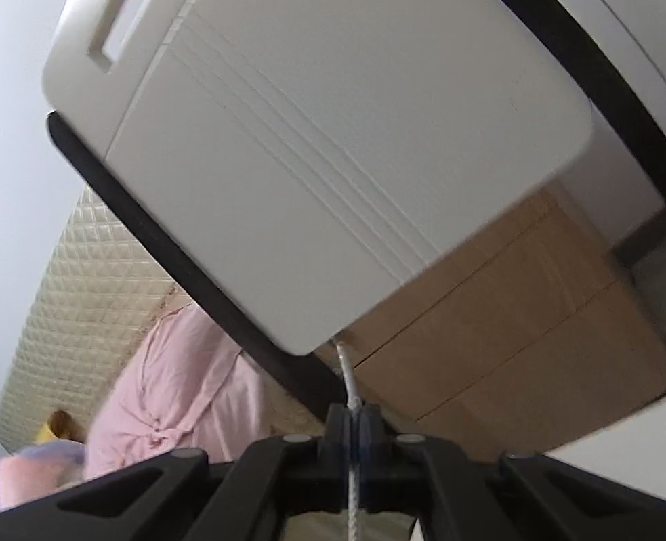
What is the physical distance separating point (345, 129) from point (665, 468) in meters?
0.291

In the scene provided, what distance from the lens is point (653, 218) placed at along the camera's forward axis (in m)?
0.981

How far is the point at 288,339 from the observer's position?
39.9 centimetres

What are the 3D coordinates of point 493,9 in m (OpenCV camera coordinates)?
(0.080, -0.134, 0.225)

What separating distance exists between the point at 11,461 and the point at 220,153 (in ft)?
3.987

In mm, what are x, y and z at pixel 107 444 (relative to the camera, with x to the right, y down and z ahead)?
(-452, 340, 894)

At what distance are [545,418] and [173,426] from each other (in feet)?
1.934

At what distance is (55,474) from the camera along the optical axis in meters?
1.115

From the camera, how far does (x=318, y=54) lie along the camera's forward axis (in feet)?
0.905

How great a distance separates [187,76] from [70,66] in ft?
0.417

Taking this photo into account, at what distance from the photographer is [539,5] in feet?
0.689

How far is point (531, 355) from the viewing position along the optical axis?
0.687 metres

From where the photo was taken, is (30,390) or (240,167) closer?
(240,167)

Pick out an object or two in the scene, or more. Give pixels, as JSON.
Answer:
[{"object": "lace", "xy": [345, 367]}]

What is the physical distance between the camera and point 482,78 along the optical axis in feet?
0.808

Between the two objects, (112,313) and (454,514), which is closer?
(454,514)

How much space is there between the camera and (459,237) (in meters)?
0.299

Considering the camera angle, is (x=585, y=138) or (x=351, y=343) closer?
(x=585, y=138)
